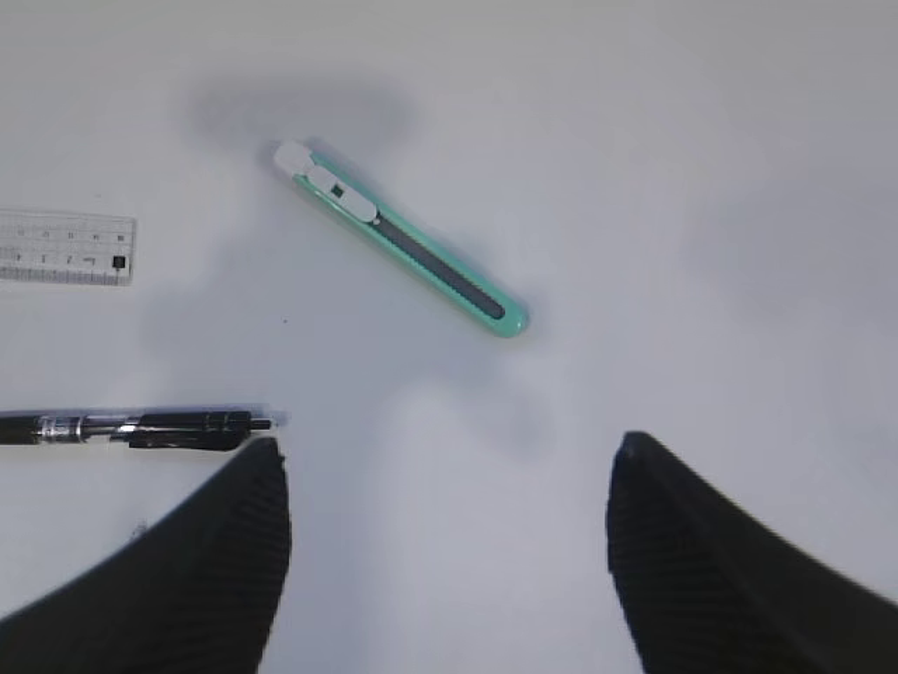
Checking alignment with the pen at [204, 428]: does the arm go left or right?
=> left
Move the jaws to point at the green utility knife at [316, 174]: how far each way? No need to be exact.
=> left by 5 cm, up by 0 cm
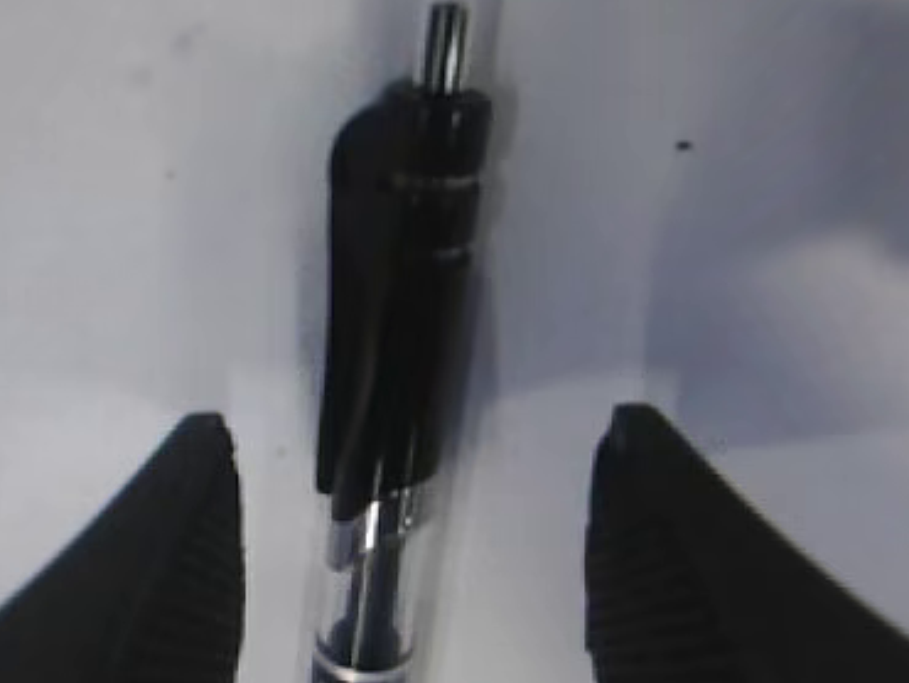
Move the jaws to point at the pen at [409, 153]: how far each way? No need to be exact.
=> right by 0 cm, up by 3 cm
